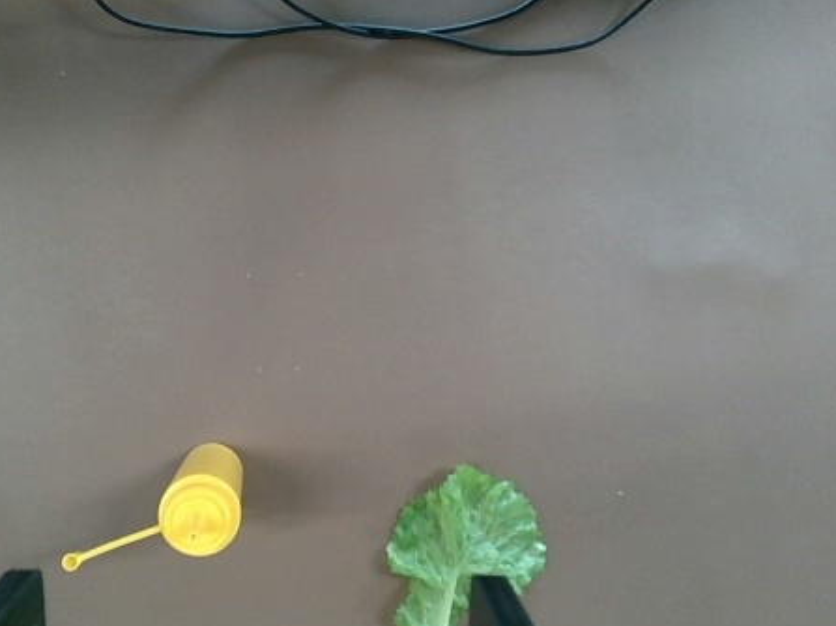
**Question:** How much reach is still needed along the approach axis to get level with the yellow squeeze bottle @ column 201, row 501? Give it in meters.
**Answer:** 0.242

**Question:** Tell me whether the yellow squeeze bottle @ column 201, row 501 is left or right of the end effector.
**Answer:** left

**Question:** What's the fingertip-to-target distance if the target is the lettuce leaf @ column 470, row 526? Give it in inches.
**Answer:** 16.8

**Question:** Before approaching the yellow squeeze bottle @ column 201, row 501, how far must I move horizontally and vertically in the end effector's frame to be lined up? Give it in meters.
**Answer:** left 0.050 / down 0.067

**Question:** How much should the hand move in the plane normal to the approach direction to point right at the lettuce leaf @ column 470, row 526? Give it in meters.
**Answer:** right 0.136 / down 0.138

